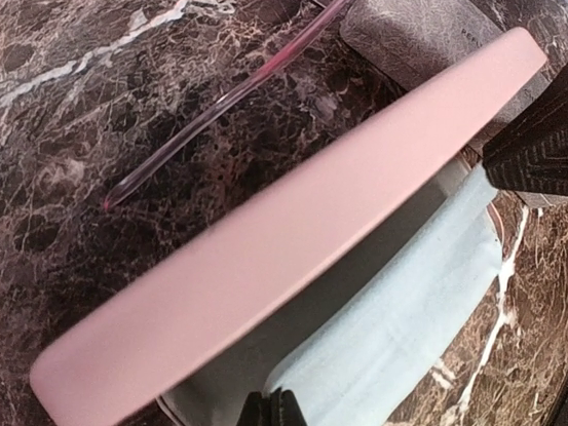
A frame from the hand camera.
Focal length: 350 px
depth to the spot at (13, 310): 102 mm.
depth to the spot at (494, 76): 71 mm.
proximity winner the spot at (34, 304) vs the spot at (150, 99): The spot at (34, 304).
the spot at (222, 159) depth (from camera): 135 mm.
nearest pick (the spot at (474, 317), the spot at (367, 341)): The spot at (367, 341).
point-to-point distance the spot at (494, 76)–the spot at (474, 317): 130 mm.
